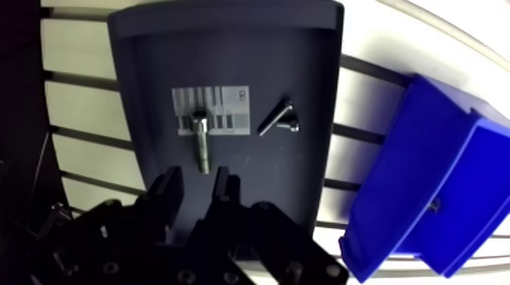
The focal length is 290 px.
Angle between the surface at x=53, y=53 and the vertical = 90 degrees
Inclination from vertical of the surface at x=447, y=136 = 4 degrees
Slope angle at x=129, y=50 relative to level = 82 degrees
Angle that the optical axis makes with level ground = 57 degrees
